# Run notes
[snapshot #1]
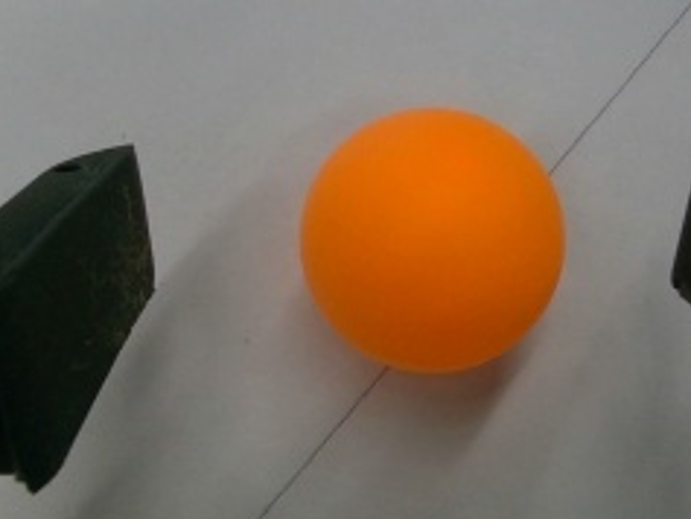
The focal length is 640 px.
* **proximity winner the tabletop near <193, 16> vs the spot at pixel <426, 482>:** the spot at pixel <426, 482>
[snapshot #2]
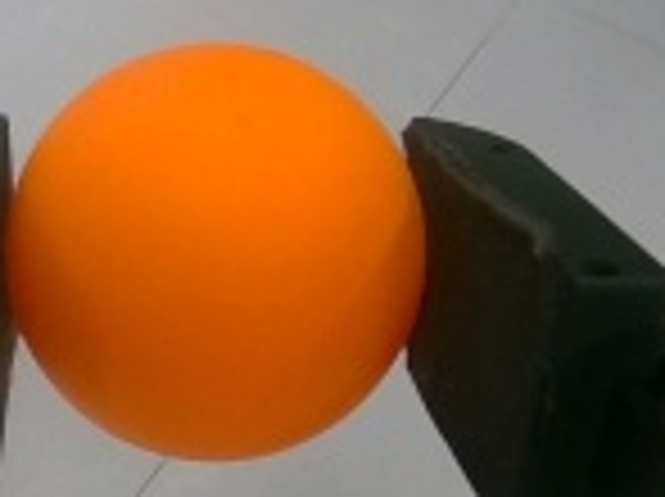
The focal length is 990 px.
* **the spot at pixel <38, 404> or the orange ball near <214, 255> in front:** the orange ball near <214, 255>
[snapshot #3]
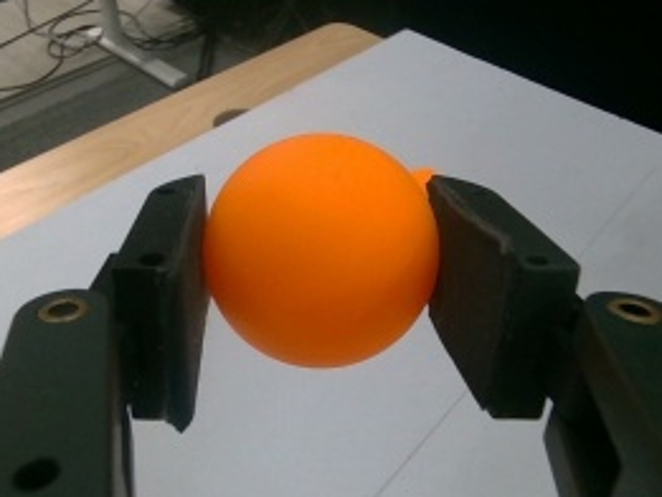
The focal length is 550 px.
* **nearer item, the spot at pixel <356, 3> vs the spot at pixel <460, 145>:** the spot at pixel <460, 145>
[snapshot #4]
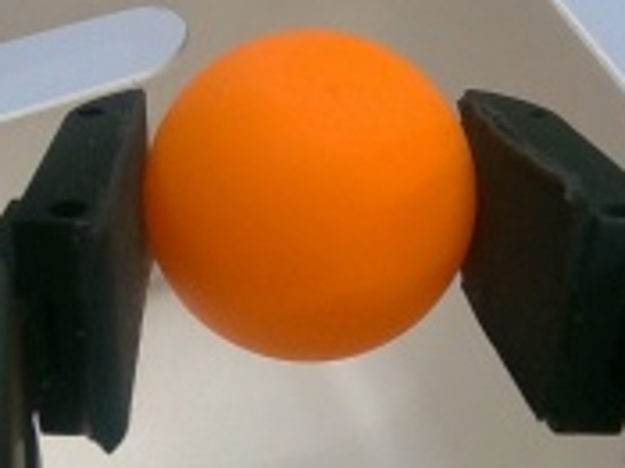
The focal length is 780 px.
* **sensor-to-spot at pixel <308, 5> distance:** 17.5 centimeters
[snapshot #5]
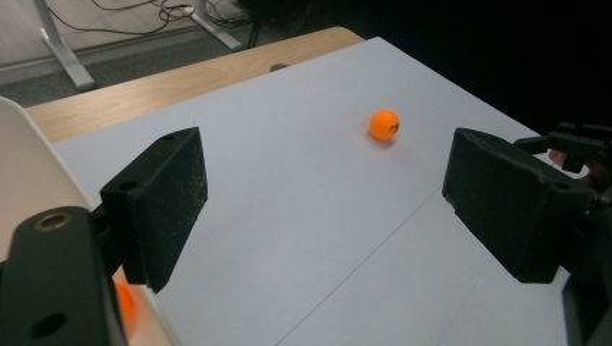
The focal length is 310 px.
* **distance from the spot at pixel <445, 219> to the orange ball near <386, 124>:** 13.9 centimeters
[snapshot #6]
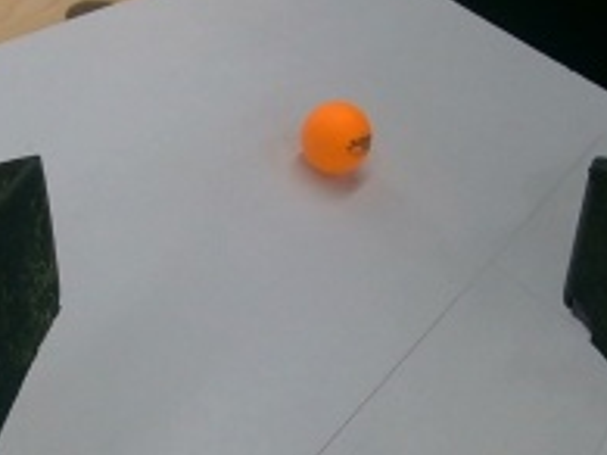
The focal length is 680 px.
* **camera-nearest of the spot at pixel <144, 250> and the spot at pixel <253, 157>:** the spot at pixel <144, 250>
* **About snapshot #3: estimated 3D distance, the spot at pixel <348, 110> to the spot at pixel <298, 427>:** 32.7 centimeters
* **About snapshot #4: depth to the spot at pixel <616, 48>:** 33.2 centimeters
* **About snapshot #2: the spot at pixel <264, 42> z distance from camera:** 24.9 centimeters
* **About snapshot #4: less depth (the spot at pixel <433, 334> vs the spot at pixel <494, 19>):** the spot at pixel <494, 19>
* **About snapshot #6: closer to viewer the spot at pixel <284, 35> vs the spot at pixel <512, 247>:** the spot at pixel <512, 247>
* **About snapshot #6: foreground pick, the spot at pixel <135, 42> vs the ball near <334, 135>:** the ball near <334, 135>
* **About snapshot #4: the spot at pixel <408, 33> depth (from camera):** 16.5 centimeters
